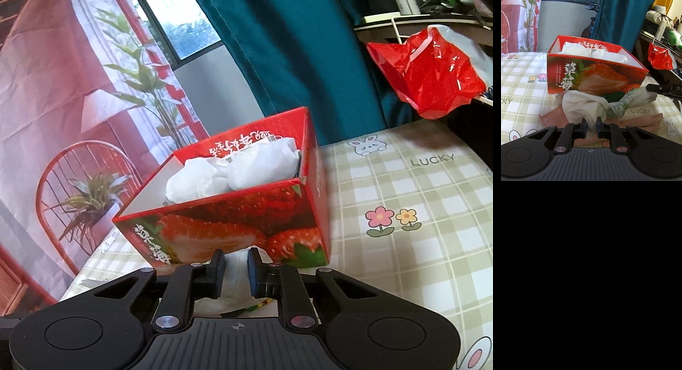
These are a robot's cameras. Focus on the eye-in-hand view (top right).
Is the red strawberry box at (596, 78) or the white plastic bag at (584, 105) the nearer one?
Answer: the white plastic bag
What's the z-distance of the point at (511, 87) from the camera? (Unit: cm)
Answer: ~27.3 cm
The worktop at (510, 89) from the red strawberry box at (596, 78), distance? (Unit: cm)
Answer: ~28.5 cm
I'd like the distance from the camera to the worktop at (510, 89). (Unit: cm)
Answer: ~26.6 cm
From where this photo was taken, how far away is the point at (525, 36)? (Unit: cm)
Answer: ~64.5 cm
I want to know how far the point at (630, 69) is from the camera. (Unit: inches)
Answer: ~11.2 in
